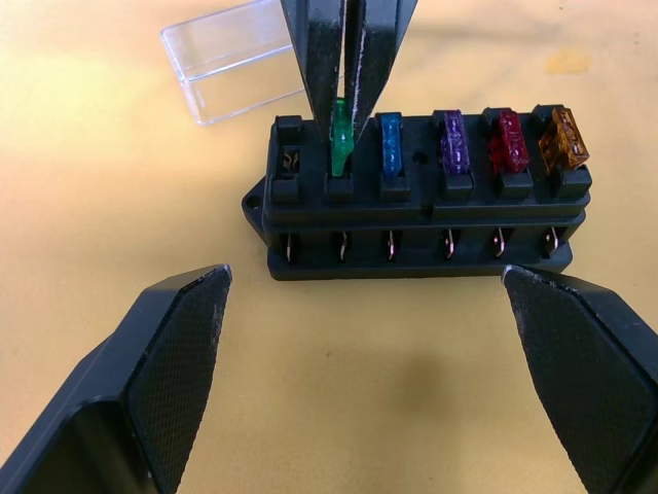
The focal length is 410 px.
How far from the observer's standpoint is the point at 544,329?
8.4cm

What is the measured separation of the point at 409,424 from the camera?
0.368 ft

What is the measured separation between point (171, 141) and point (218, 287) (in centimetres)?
9.9

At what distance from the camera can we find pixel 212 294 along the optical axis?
0.09m

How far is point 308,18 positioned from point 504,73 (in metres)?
0.14

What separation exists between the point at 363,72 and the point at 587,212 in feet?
0.35

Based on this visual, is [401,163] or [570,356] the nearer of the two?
[570,356]

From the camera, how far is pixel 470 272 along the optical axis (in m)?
0.13

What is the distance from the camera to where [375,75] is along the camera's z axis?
0.303 ft

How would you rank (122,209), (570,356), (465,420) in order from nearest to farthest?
(570,356) → (465,420) → (122,209)

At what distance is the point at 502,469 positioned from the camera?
10.4 centimetres

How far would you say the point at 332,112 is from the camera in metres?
0.10

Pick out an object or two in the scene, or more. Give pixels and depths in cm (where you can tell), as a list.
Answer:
- blue fuse (391, 143): 12.1 cm
- green fuse (341, 137): 10.2 cm
- clear cover (228, 64)

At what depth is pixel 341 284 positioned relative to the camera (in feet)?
0.44

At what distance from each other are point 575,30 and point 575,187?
135 mm

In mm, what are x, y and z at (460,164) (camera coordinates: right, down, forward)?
(38, -23, 117)

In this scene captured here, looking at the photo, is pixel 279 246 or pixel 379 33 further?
pixel 279 246

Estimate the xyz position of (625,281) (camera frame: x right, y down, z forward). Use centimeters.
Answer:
(9.9, 1.3, 13.2)
